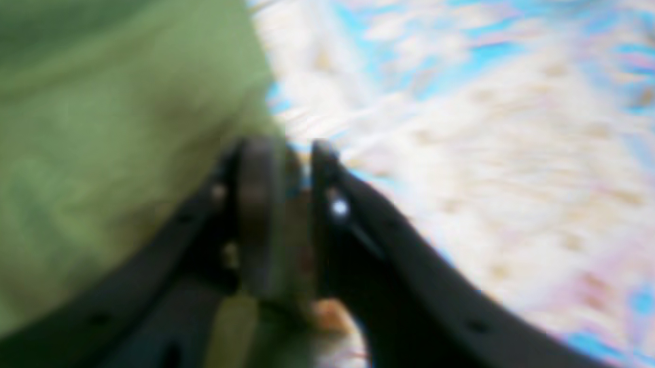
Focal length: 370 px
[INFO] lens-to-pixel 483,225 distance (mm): 171
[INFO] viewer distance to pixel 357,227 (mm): 89
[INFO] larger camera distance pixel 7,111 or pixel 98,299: pixel 7,111
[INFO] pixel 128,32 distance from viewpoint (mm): 168
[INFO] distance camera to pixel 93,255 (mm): 151
